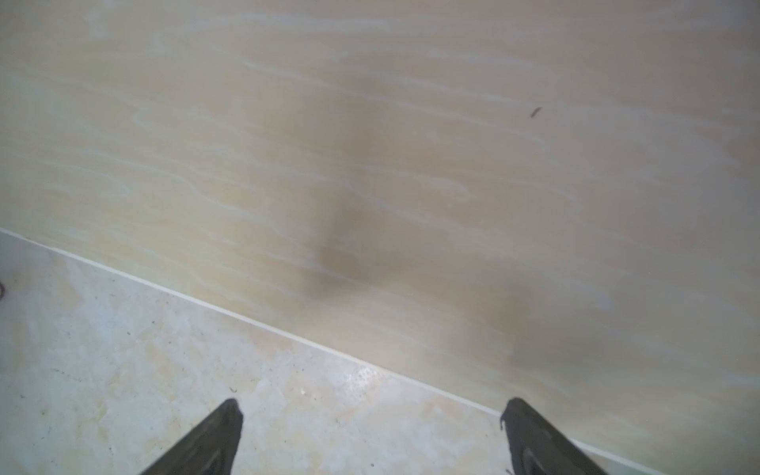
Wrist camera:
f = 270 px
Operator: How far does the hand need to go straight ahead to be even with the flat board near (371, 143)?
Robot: 0.051 m
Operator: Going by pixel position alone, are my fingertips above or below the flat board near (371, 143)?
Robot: below
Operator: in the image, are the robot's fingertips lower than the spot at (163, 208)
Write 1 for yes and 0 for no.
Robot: 1
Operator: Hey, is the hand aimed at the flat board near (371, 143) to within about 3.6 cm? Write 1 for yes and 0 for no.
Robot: 0
